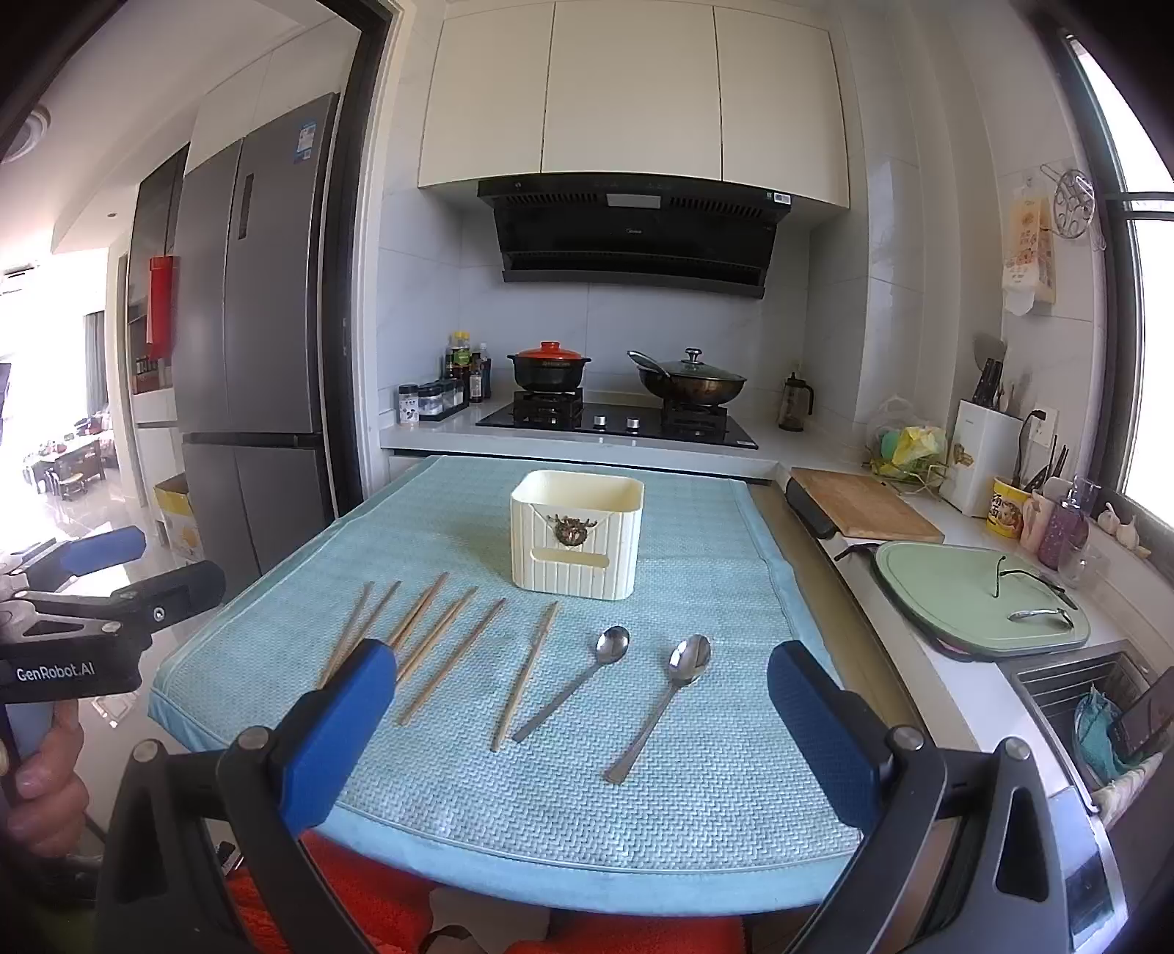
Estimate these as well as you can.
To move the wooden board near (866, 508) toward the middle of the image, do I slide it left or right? Left
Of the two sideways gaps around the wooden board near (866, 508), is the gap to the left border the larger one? Yes
